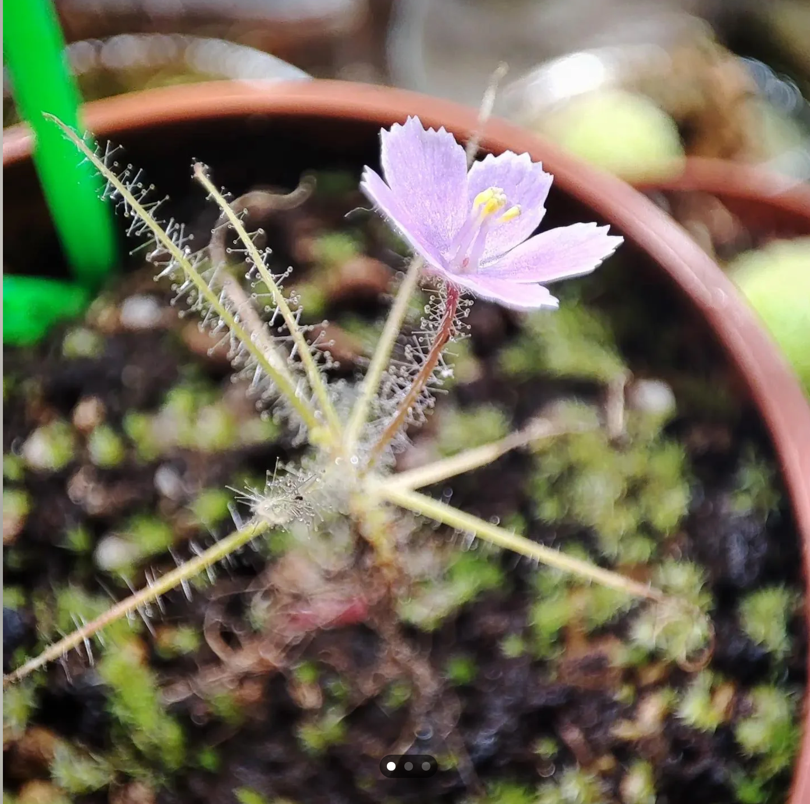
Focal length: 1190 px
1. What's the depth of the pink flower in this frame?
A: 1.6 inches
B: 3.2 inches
B
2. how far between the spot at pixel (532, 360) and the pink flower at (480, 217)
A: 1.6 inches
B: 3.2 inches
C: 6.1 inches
A
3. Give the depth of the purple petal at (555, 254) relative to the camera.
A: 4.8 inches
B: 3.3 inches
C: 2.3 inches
B
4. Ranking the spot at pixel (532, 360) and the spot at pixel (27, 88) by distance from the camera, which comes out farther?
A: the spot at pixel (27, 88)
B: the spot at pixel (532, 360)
B
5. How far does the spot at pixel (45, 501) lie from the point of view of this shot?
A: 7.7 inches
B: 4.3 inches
B
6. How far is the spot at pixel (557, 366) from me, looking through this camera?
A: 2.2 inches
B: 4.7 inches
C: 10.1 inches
B
